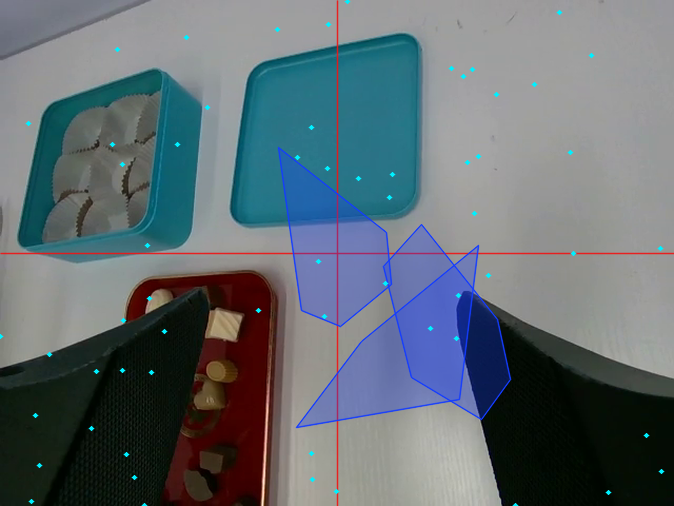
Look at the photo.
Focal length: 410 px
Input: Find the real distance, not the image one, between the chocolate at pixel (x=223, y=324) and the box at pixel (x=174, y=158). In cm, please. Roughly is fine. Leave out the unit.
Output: 18
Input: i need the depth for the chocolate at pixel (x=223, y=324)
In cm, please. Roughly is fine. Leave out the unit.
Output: 36
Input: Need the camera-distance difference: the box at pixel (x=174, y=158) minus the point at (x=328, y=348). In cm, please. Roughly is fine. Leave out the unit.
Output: 7
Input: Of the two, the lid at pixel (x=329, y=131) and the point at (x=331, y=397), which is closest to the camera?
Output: point at (x=331, y=397)
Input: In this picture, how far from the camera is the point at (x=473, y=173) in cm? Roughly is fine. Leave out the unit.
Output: 34
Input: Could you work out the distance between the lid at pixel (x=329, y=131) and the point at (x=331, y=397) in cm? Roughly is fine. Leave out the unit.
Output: 24
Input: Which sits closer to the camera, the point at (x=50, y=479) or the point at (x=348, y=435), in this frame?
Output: point at (x=50, y=479)
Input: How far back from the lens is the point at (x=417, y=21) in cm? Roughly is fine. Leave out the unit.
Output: 40
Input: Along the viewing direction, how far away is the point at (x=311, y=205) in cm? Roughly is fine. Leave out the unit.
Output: 38
